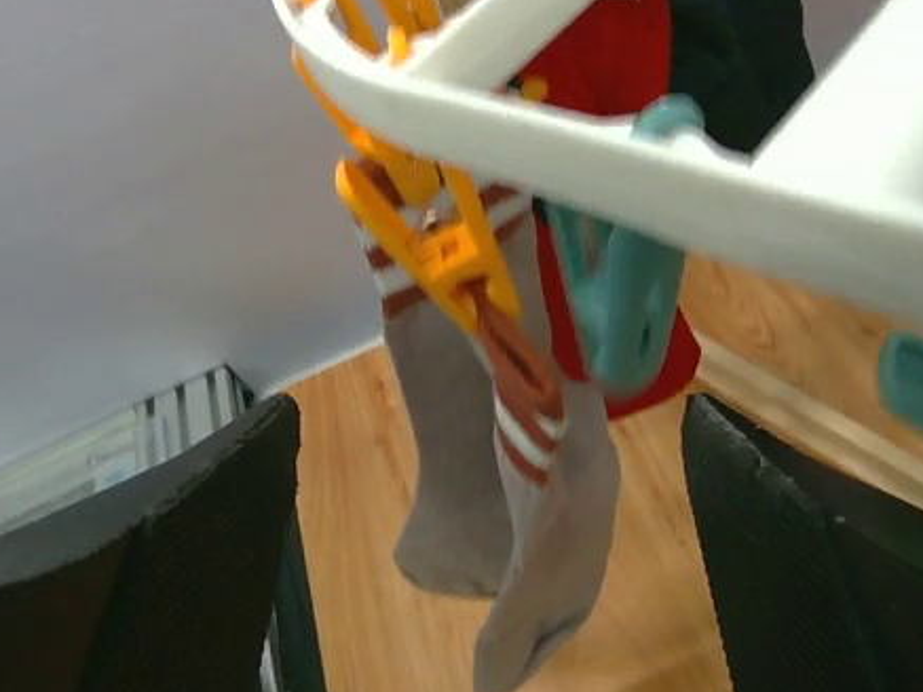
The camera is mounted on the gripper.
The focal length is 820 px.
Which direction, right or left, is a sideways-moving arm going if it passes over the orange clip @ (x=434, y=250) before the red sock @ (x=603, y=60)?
right
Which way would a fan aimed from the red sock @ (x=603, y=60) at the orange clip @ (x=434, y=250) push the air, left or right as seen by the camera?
left
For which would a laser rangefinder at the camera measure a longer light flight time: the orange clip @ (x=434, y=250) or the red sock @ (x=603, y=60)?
the red sock
